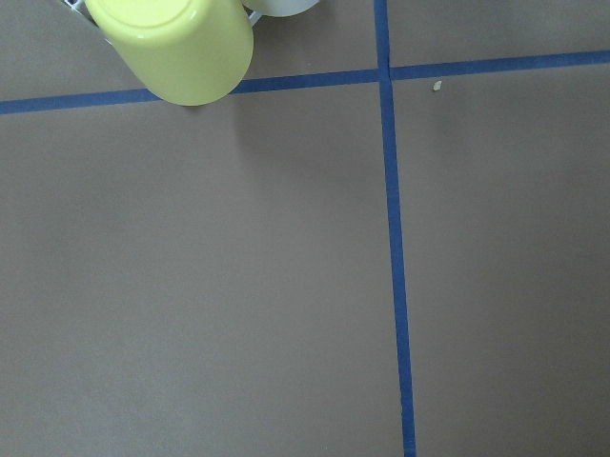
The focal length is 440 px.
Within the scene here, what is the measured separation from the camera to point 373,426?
360mm

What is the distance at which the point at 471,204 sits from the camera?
1.133 feet

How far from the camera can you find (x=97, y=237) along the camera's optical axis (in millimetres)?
350

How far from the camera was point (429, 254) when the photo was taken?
1.144 ft

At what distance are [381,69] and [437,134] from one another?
0.066 meters

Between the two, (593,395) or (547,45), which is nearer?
(547,45)

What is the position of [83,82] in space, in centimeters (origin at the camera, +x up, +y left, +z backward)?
(11.4, 17.1, -34.0)

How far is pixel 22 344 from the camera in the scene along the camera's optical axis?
0.357 metres

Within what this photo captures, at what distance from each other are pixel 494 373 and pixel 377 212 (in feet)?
0.527

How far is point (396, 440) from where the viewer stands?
36.1cm

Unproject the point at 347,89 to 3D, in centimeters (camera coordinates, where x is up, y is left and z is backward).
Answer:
(10.8, -3.2, -33.9)

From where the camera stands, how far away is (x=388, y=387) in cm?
35.8

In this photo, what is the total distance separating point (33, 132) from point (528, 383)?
17.27 inches

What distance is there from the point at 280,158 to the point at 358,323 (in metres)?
0.144

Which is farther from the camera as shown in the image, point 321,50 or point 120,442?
point 120,442

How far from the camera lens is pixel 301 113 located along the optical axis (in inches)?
13.41

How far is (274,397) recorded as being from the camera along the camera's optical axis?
0.359 metres

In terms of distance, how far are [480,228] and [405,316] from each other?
0.091 metres

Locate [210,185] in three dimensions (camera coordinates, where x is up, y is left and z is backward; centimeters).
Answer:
(3.6, 7.4, -34.6)

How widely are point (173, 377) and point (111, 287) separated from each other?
88 millimetres
